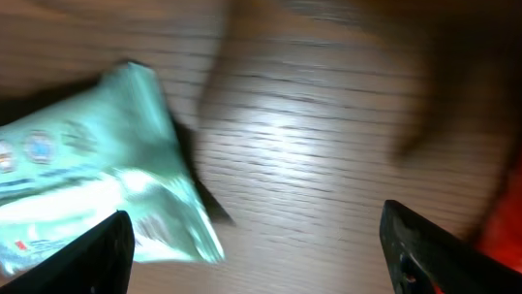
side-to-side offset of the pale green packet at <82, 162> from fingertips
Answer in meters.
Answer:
left by 0.065
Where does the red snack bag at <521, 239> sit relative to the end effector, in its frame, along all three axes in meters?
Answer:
right by 0.087, down by 0.005 and forward by 0.003
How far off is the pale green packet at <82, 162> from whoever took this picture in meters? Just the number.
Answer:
0.123
